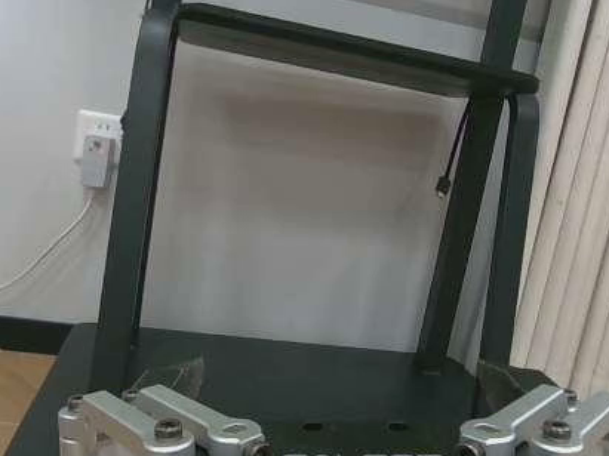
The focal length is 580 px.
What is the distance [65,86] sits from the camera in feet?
3.073

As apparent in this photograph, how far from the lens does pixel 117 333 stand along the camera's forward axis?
0.699 meters

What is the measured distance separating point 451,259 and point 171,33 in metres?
0.562

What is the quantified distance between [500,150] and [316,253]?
380 mm

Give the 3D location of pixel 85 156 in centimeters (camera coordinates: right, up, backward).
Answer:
(-35.1, 11.5, -92.9)

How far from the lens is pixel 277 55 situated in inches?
32.69

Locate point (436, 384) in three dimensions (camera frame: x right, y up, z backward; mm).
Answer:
(222, -264, -967)

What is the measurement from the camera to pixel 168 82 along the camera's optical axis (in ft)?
2.406

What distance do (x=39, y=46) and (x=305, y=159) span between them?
463mm

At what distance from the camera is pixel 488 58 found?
0.915m

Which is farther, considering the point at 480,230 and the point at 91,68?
the point at 480,230

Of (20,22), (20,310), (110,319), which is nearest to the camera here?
(110,319)

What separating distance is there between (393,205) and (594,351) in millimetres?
435

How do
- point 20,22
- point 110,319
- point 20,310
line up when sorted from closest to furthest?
point 110,319 < point 20,22 < point 20,310

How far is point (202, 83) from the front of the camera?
3.156 feet

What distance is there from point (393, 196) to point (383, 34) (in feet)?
0.917

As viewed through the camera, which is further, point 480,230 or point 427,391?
point 480,230

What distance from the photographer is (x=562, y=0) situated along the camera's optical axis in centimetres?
93.2

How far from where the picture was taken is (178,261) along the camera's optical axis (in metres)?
1.016

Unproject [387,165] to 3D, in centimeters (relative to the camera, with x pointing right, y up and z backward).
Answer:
(14.7, 11.2, -103.3)

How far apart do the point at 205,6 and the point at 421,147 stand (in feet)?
1.678

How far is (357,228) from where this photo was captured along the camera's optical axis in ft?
3.446

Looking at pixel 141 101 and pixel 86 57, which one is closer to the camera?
pixel 141 101
